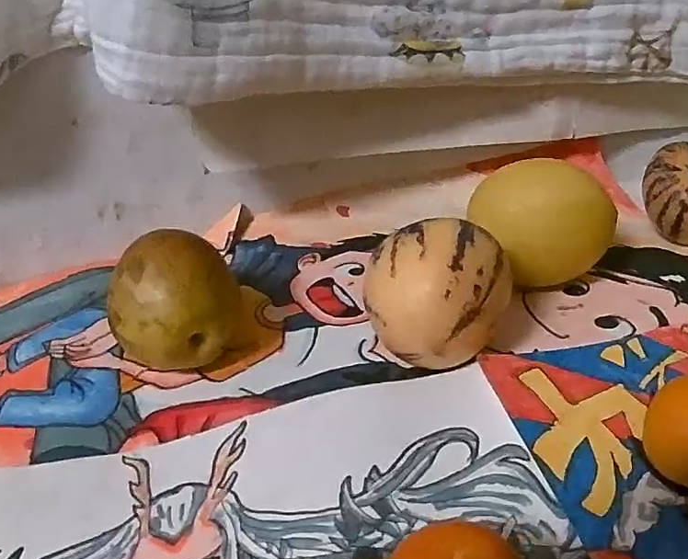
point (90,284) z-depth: 0.329m
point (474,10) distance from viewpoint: 0.301m
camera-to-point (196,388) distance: 0.254m
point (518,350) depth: 0.244m
